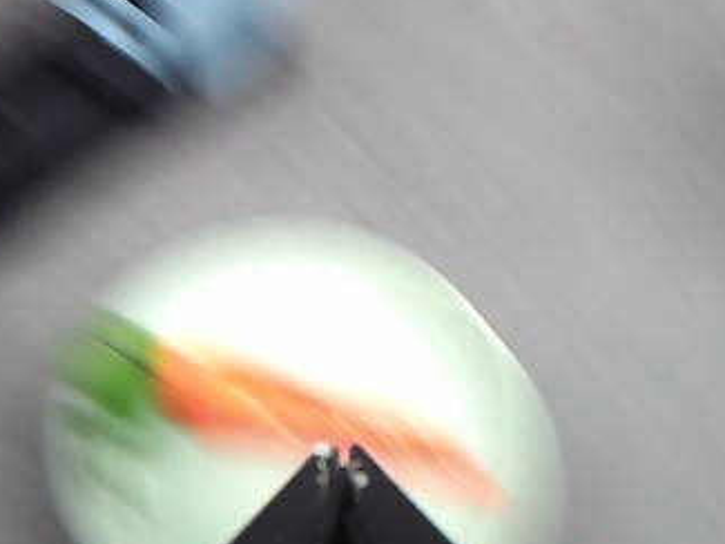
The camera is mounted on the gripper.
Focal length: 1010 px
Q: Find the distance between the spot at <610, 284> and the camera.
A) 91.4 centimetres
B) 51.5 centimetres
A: B)
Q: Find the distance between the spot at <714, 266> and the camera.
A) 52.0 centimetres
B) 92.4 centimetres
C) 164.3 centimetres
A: A)
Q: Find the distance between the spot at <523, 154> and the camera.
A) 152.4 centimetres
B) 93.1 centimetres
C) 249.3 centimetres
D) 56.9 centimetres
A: D)
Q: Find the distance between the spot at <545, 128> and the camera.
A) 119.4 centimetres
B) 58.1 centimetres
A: B)
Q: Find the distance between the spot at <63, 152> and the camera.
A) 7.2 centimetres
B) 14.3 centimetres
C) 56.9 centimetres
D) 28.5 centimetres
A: C)
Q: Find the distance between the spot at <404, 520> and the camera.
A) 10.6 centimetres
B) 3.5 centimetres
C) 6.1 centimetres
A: A)
